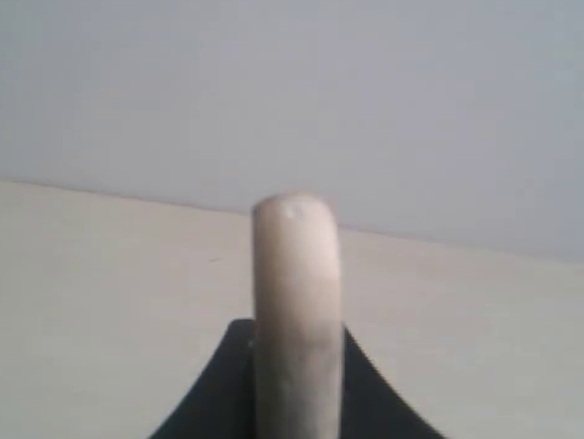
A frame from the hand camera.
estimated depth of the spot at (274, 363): 0.08 metres
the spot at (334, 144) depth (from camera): 0.51 metres
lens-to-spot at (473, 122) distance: 0.48 metres
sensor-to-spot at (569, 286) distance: 0.55 metres
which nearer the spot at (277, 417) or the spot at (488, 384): The spot at (277, 417)
